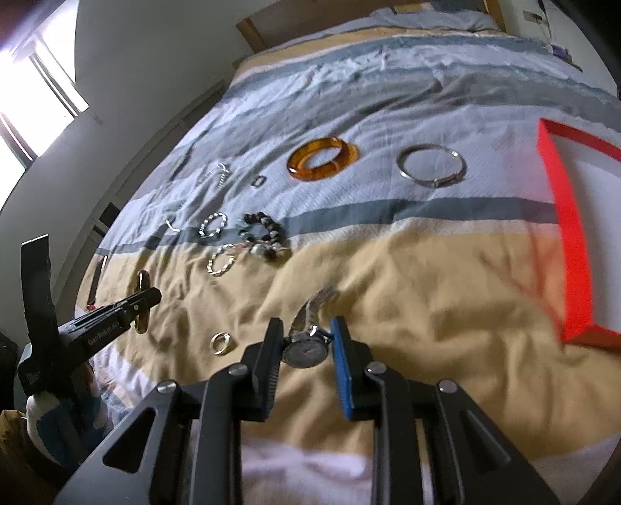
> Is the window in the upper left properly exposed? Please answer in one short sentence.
No, the window is overexposed and appears almost entirely white.
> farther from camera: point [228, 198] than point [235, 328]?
Yes
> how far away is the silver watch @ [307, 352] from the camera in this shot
11.1 cm
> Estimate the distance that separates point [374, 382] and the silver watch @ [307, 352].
4.6 cm
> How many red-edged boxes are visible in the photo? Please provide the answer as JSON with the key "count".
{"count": 1}
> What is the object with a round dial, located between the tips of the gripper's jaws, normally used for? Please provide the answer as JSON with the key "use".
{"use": "telling the time"}
